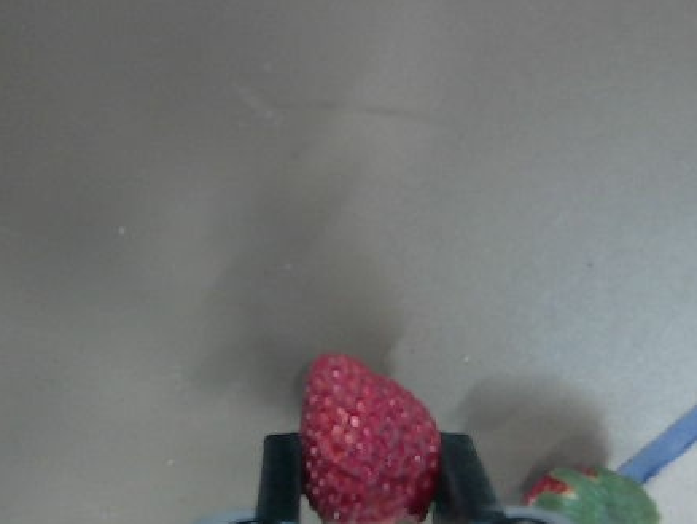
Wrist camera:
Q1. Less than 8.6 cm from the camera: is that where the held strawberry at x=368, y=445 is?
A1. no

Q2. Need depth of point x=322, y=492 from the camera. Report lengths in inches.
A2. Roughly 6 in.

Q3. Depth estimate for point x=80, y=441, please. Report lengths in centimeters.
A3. About 16 cm from the camera.

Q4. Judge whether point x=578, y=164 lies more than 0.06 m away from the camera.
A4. yes

